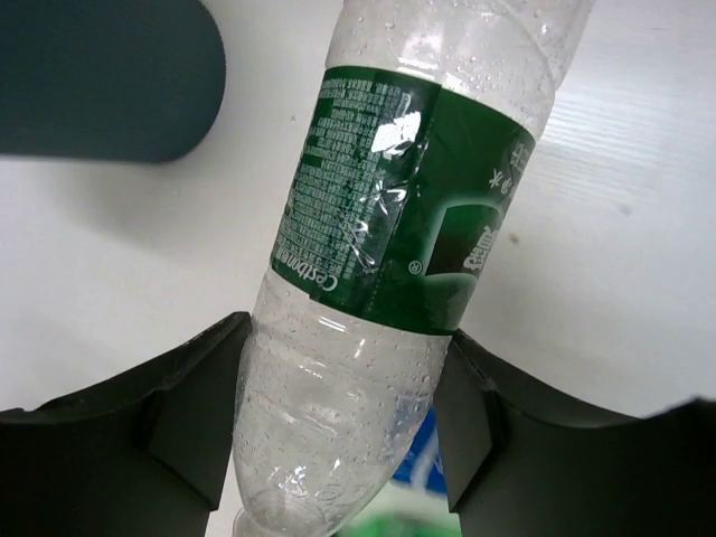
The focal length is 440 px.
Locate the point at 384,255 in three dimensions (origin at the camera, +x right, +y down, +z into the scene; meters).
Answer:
(0.006, -0.005, 0.105)

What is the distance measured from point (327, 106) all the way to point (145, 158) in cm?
33.0

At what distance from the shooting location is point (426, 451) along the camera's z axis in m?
0.301

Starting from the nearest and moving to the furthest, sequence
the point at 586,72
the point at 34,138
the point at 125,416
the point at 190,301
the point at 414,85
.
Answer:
1. the point at 125,416
2. the point at 414,85
3. the point at 34,138
4. the point at 586,72
5. the point at 190,301

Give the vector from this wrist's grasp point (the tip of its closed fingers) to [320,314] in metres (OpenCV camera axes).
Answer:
(-0.003, -0.007, -0.039)

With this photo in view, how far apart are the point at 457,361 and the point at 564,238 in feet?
0.796

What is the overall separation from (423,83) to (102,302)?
48.6 centimetres

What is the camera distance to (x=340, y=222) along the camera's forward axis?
107mm

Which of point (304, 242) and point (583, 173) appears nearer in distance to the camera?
point (304, 242)

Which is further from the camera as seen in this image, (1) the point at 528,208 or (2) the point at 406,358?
(1) the point at 528,208

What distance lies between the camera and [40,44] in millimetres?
227

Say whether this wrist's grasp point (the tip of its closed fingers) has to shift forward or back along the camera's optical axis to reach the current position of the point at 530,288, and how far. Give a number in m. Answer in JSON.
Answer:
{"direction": "forward", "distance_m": 0.170}

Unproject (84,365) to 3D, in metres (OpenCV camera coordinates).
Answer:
(-0.315, 0.104, 0.499)

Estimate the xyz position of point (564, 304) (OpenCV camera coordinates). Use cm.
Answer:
(14.8, 2.1, 31.3)

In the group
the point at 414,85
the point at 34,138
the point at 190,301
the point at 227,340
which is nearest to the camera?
the point at 414,85

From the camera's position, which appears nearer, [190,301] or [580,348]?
[580,348]

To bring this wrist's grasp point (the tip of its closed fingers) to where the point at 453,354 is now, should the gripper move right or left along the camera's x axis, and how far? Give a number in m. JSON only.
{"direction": "right", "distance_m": 0.030}

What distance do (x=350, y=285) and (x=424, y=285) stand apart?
0.060 ft

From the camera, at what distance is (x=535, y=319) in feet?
1.053

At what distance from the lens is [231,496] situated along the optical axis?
17.46 inches

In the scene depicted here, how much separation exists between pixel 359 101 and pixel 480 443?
80mm

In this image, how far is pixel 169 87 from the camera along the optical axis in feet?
1.069

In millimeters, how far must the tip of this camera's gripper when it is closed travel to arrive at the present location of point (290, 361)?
36

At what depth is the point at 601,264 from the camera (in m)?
0.301

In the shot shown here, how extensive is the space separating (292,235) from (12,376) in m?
0.620

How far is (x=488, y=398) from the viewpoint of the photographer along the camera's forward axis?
0.260 feet

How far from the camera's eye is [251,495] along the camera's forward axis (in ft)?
0.412
